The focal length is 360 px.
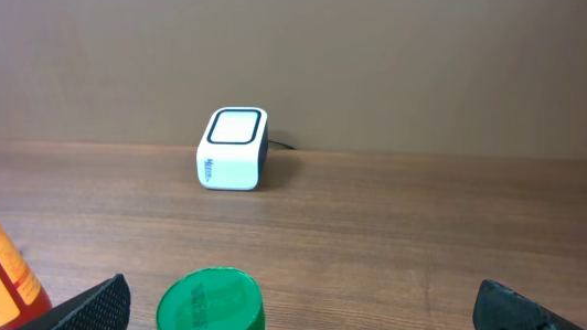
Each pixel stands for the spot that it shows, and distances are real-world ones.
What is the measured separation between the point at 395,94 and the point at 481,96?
13.3 cm

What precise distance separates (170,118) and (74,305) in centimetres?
62.6

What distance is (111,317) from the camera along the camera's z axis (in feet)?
0.287

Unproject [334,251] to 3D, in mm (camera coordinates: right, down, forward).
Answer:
(46, 95, 394)

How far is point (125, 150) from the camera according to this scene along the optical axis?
2.200 ft

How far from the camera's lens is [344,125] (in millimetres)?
613

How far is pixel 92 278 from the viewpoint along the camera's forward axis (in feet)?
1.211

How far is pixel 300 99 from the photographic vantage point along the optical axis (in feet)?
1.988

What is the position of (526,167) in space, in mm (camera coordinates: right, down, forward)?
(370, 3, 553)

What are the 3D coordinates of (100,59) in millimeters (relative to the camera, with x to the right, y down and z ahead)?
(-338, -187, 634)

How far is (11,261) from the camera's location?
10.32 inches

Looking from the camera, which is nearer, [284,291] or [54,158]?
[284,291]

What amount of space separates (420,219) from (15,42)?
0.744 meters

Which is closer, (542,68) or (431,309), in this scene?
(431,309)

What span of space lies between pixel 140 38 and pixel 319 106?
32.1cm

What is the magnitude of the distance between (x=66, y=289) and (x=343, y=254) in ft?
0.925

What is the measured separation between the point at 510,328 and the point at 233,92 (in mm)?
586

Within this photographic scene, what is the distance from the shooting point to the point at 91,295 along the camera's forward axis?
8.0 centimetres

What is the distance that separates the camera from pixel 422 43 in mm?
534

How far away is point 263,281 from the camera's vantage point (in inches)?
14.02

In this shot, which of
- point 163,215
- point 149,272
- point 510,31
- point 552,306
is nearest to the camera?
point 552,306

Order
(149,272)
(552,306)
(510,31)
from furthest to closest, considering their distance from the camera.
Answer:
(510,31) > (149,272) > (552,306)

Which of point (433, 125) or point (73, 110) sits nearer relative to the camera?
point (433, 125)
